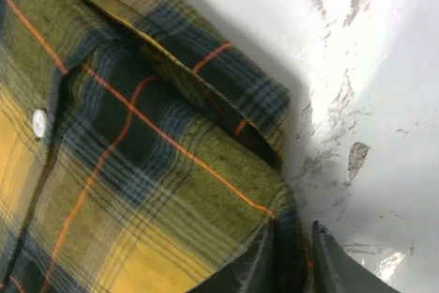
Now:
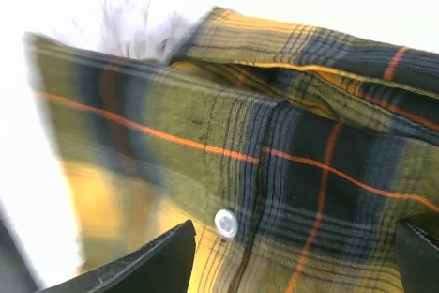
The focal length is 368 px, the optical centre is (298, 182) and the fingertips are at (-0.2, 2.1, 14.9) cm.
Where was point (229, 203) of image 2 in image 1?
[45, 105]
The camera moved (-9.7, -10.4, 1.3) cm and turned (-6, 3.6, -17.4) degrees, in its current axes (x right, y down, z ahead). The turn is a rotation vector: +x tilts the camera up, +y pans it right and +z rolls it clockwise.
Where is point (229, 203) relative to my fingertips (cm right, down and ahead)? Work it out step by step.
Match in image 1: (45, 105)
Lens distortion: small
Corrected for the turn = (45, 105) rotated by (6, -3.6, 17.4) degrees = (43, -24)
Disparity in y = -24 - 203 = -227 px
Pixels from centre = -24 - 182 = -206 px
Depth = (focal length × move down - pixels from centre × move ahead) / disparity = (368 × (-10.4) - (-206) × 1.3) / (-227) = (-3827.2 - (-267.8)) / (-227) = -3559.4 / (-227) = 15.7 cm
Right of the camera = (x - centre x) × depth / focal length = (229 - 298) × 15.7 / 368 = -2.9 cm
Down from the camera = (y - centre y) × depth / focal length = (203 - 182) × 15.7 / 368 = 0.9 cm
Offset = (right, down, depth) - fingertips = (-2.9, 0.9, 15.7) - (-0.2, 2.1, 14.9) = (-2.7, -1.2, 0.8) cm
Is that point where the fingertips would close? maybe
